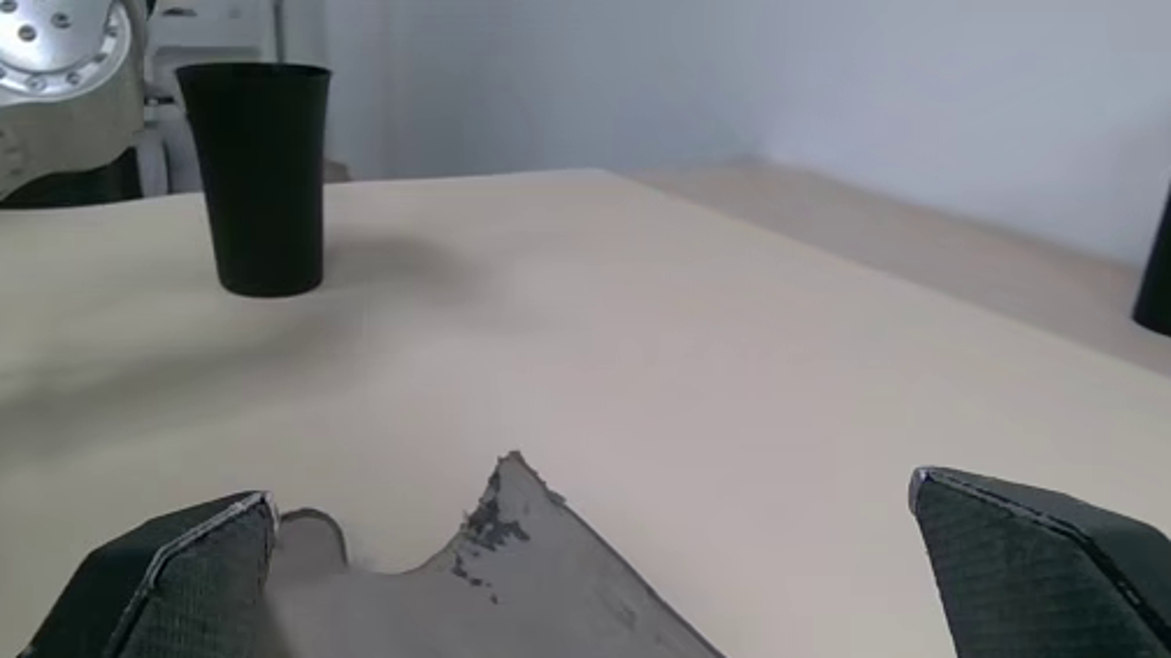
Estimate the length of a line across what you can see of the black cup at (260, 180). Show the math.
Real size ~ 6.4 cm
Edges: (203, 180), (321, 180)
Size in the image = 321 - 203 = 118 px
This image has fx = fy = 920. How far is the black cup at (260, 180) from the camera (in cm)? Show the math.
Depth = focal length * real size / size in the image = 920 * 6.4 / 118 = 49.9 cm
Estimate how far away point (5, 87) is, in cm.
30.8
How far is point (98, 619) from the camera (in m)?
0.068
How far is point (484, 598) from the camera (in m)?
0.271
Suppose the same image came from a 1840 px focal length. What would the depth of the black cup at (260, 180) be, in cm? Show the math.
Depth = focal length * real size / size in the image = 1840 * 6.4 / 118 = 99.8 cm
